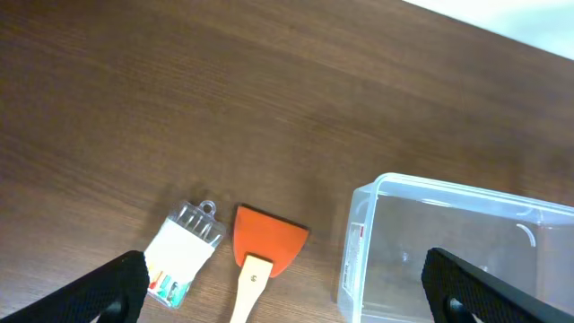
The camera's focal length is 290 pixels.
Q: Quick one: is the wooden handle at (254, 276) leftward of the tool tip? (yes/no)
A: Yes
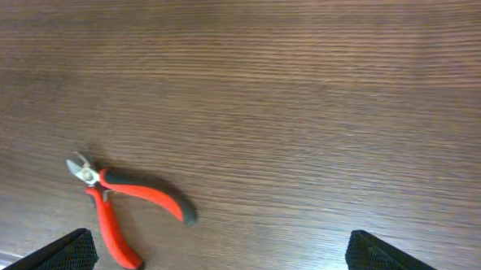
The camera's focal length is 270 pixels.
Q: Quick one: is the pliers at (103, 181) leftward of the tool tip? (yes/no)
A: Yes
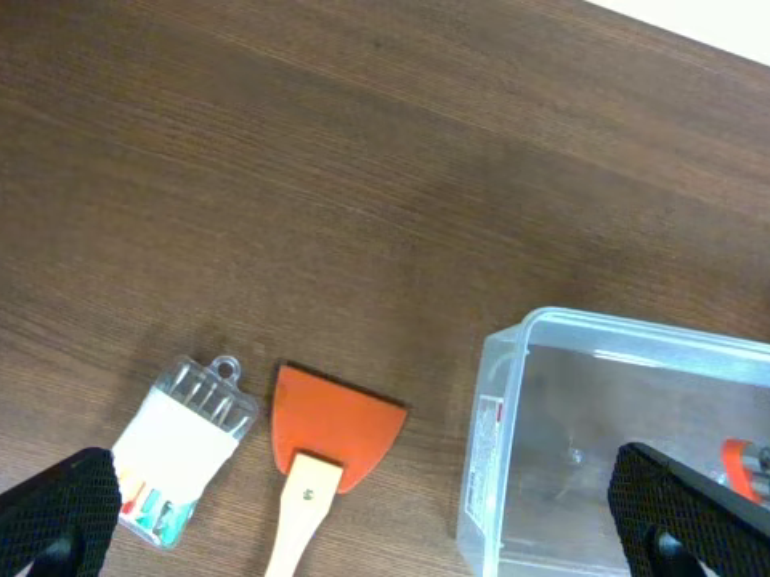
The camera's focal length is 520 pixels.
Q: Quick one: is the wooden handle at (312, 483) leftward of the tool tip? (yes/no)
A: Yes
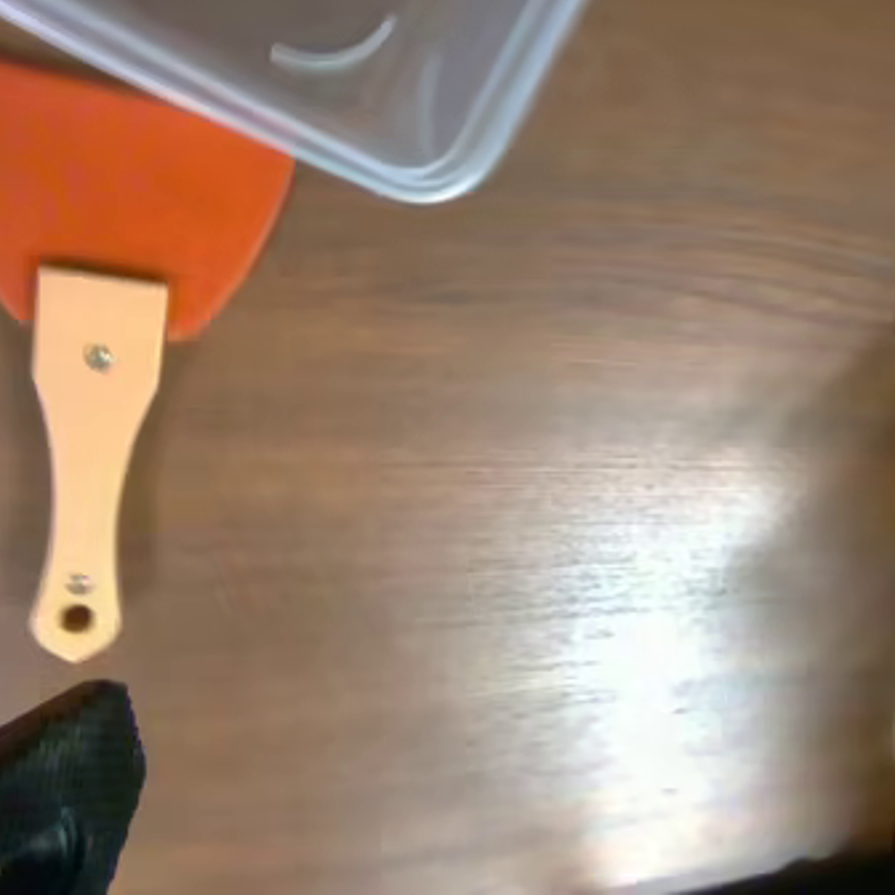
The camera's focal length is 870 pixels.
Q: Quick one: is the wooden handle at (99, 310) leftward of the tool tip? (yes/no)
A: Yes
